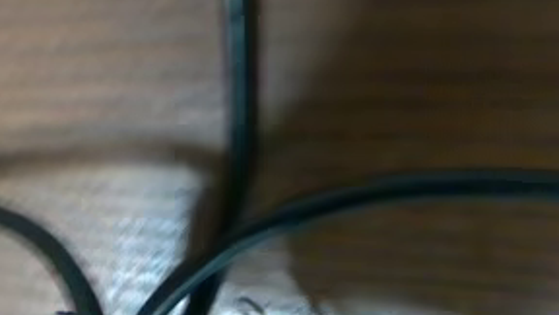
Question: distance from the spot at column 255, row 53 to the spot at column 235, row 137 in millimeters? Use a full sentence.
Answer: The spot at column 255, row 53 and the spot at column 235, row 137 sit about 15 millimeters from each other.

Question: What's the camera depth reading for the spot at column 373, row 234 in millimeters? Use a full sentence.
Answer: The range from the camera to the spot at column 373, row 234 is 110 millimeters.

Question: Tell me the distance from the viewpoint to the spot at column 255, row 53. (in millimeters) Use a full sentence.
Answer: In camera coordinates, the spot at column 255, row 53 has a depth of 108 millimeters.

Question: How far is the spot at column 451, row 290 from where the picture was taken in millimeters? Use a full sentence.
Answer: The camera sees the spot at column 451, row 290 at a depth of 109 millimeters.

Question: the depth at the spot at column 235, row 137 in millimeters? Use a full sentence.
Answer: The depth of the spot at column 235, row 137 is 111 millimeters.

